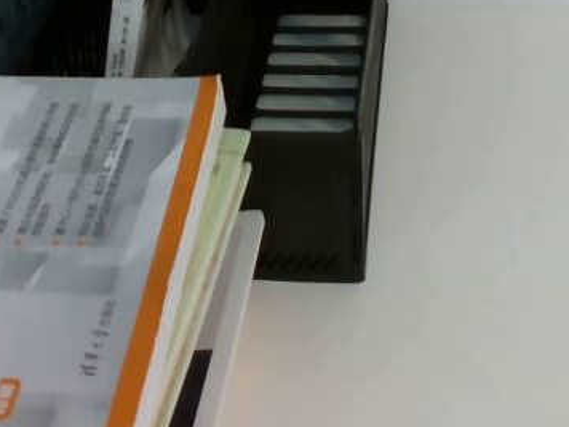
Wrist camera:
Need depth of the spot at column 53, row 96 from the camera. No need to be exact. 15 inches
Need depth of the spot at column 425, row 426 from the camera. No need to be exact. 16 inches
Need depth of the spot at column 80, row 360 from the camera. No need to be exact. 12 inches
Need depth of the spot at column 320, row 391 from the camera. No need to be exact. 16 inches
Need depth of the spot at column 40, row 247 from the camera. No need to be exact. 13 inches
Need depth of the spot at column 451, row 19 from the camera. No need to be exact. 24 inches
